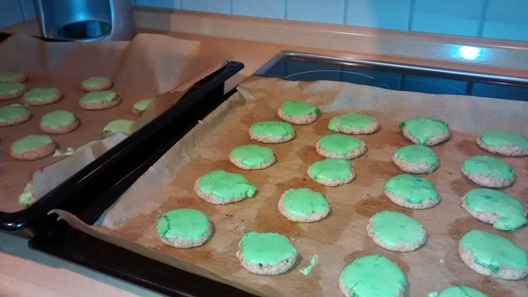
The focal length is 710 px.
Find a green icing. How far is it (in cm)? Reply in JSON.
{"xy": [494, 251], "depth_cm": 51.3}
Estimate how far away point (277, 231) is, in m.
0.548
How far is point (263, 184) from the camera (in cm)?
60.0
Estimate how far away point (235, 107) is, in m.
0.697
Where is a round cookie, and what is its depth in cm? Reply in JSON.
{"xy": [495, 209], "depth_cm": 55.3}
